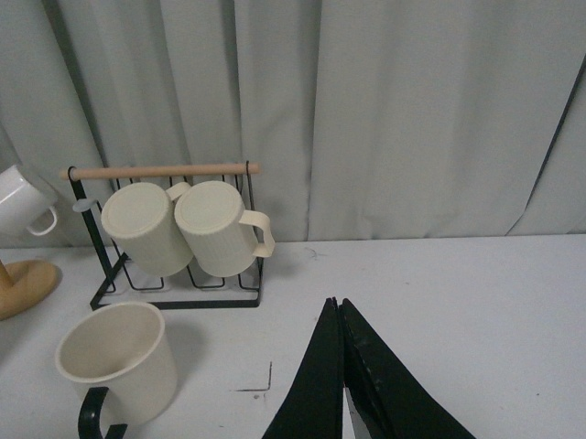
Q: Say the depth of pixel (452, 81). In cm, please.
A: The depth is 44.4 centimeters.
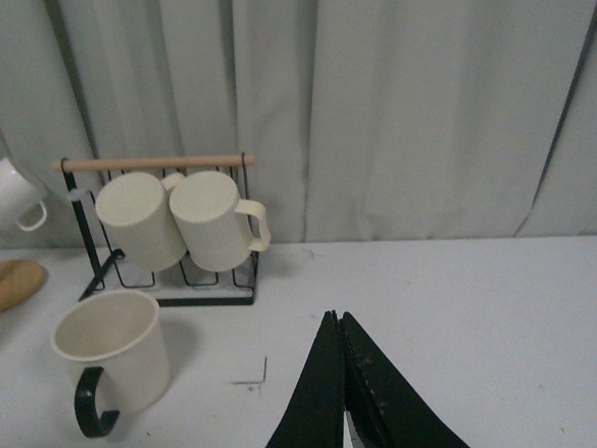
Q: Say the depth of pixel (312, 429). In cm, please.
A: The depth is 6.3 centimeters.
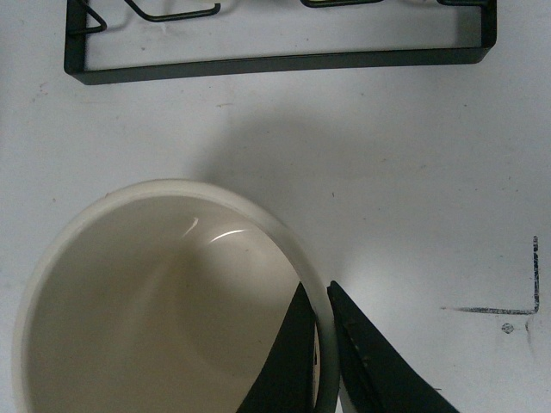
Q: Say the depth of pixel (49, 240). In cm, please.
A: The depth is 19.8 centimeters.
